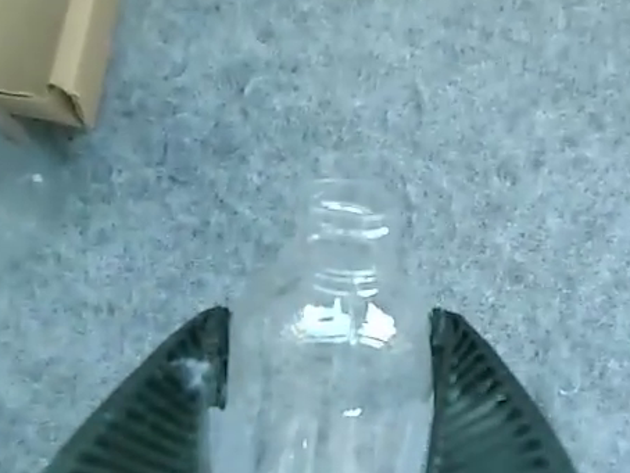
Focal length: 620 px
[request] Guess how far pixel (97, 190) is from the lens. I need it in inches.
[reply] 7.5 in
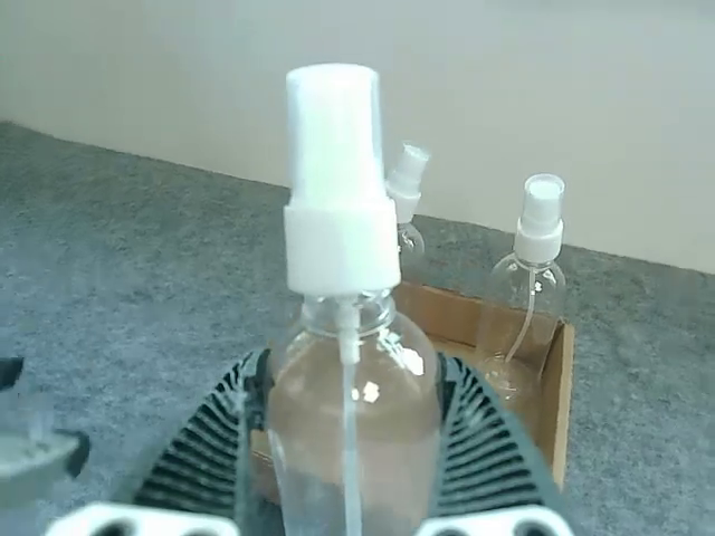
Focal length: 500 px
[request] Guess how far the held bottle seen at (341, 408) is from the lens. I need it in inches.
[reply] 4.0 in
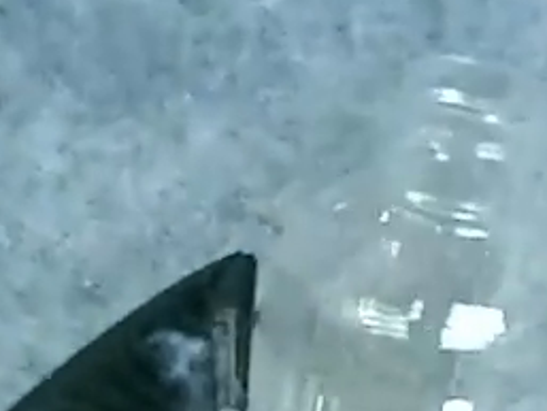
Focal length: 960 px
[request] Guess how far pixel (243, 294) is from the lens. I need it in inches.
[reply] 4.7 in
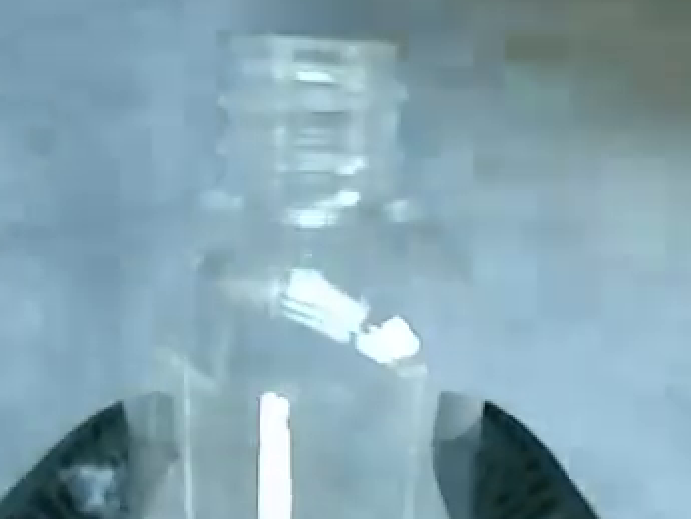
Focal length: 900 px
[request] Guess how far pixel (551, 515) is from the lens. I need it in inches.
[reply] 3.9 in
